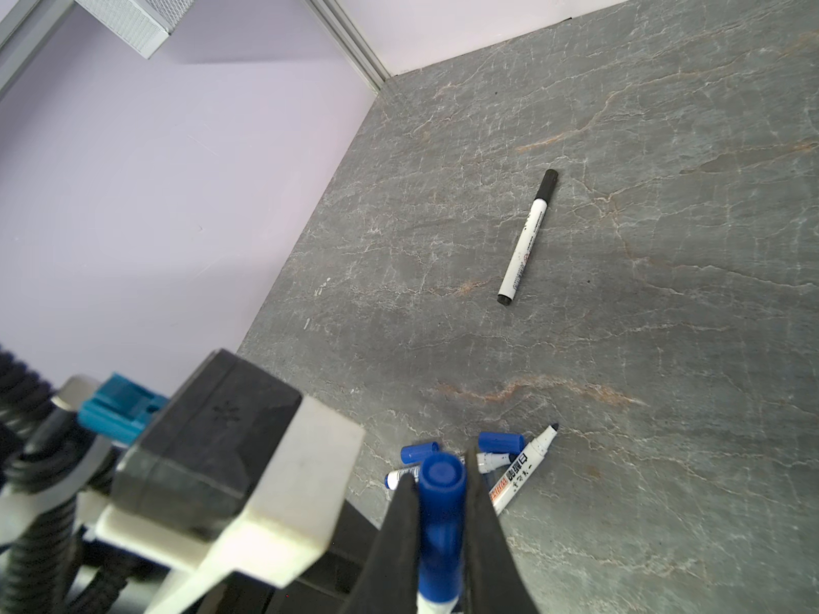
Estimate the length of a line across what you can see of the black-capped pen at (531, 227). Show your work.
Physical size ~ 13.9 cm
Edge pixels: (503, 303), (554, 169)
Size in pixels = sqrt((554 - 503)**2 + (303 - 169)**2) = 143 px
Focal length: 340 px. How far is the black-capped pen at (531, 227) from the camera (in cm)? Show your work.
Depth = focal length * physical size / size in pixels = 340 * 13.9 / 143 = 33.0 cm
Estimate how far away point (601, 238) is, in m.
0.30
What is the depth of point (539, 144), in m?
0.38
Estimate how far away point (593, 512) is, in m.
0.22
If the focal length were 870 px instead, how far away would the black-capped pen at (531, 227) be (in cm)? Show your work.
Depth = focal length * physical size / size in pixels = 870 * 13.9 / 143 = 84.6 cm
